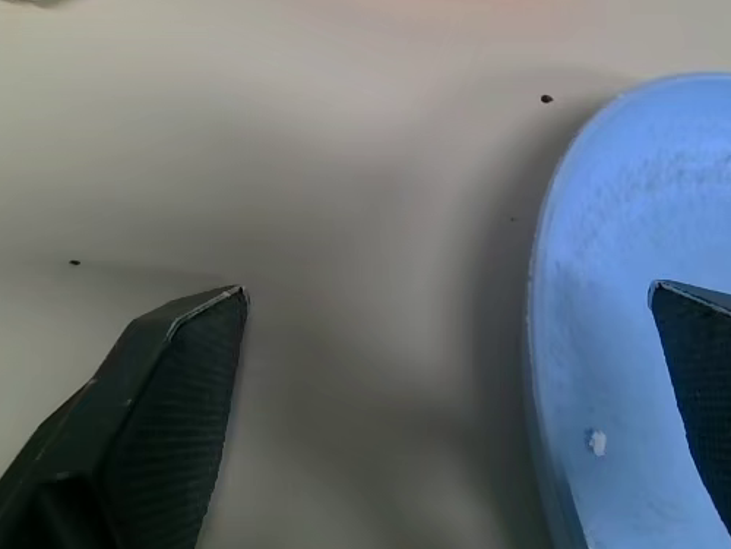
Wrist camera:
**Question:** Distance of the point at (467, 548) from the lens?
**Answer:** Around 9.9 cm.

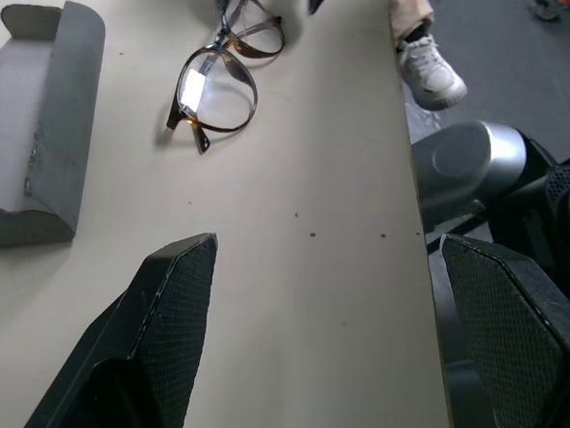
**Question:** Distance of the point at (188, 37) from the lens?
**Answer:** Around 26.1 cm.

